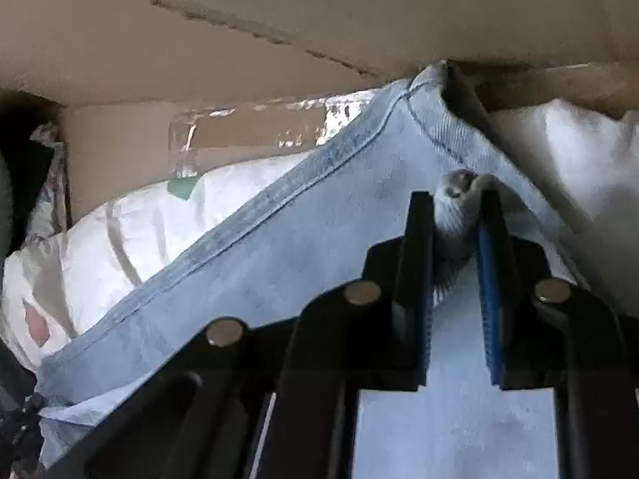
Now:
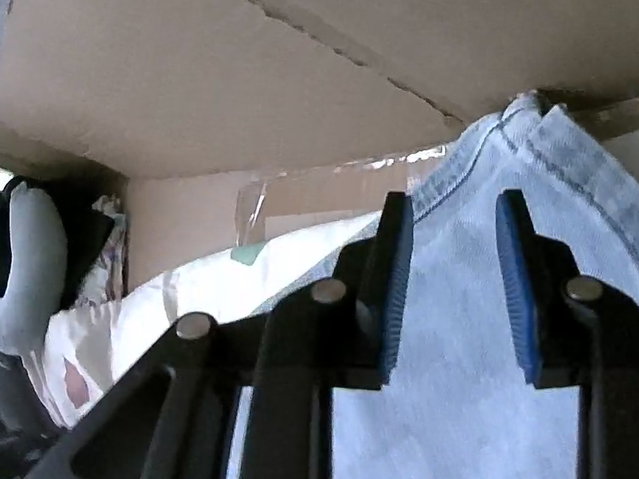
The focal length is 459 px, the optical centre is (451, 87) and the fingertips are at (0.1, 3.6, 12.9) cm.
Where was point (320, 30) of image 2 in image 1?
[238, 23]
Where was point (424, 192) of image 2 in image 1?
[343, 143]
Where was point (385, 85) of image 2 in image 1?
[302, 54]
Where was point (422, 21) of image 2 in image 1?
[342, 15]
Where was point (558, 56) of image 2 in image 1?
[467, 37]
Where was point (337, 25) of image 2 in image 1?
[255, 20]
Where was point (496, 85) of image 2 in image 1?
[407, 53]
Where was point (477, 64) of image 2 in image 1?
[390, 40]
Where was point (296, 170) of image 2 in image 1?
[222, 105]
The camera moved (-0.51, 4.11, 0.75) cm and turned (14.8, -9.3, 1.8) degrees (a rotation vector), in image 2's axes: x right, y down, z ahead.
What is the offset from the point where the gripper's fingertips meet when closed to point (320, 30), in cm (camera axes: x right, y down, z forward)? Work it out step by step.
Match in image 1: (238, 23)
Lens distortion: large, but it has little effect on this depth
Without the rotation = (238, 23) rotated by (-14.8, 9.3, -1.8) degrees = (323, 148)
Parallax in y = 148 - 30 = 118 px
Pixels from centre = 148 - 87 = 61 px
Depth = (focal length * move down - pixels from centre * move ahead) / parallax = (459 * 4.11 - 61 * 0.75) / 118 = (1886.49 - 45.75) / 118 = 1840.74 / 118 = 15.6 cm
Right of the camera ~ -4.6 cm
Down from the camera ~ -2.0 cm
Offset = (right, down, depth) - fingertips = (-4.6, -2.0, 15.6) - (0.1, 3.6, 12.9) = (-4.7, -5.6, 2.7) cm
Would the fingertips close on that exact spot? no
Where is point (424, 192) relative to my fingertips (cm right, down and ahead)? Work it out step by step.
Match in image 1: (343, 143)
Lens distortion: small
Without the rotation = (343, 143) rotated by (-14.8, 9.3, -1.8) degrees = (419, 270)
Parallax in y = 270 - 192 = 78 px
Pixels from centre = 270 - 87 = 183 px
Depth = (focal length * move down - pixels from centre * move ahead) / parallax = (459 * 4.11 - 183 * 0.75) / 78 = (1886.49 - 137.25) / 78 = 1749.24 / 78 = 22.4 cm
Right of the camera ~ -1.3 cm
Down from the camera ~ 5.3 cm
Offset = (right, down, depth) - fingertips = (-1.3, 5.3, 22.4) - (0.1, 3.6, 12.9) = (-1.4, 1.7, 9.5) cm
Would the fingertips close on that exact spot? no
